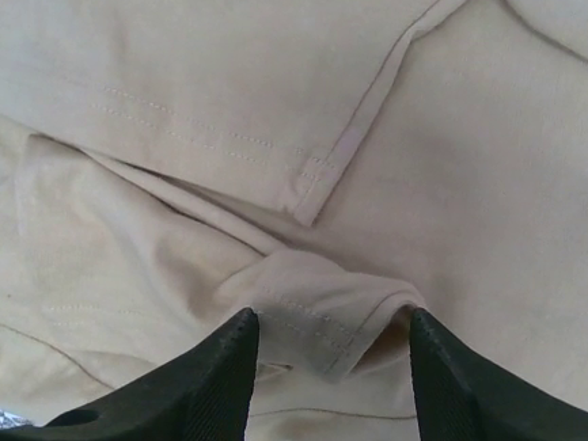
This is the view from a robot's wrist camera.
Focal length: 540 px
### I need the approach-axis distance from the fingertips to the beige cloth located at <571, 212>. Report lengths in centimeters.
4.2

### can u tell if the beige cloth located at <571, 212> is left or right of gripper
right

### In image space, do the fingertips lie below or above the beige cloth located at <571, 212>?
below

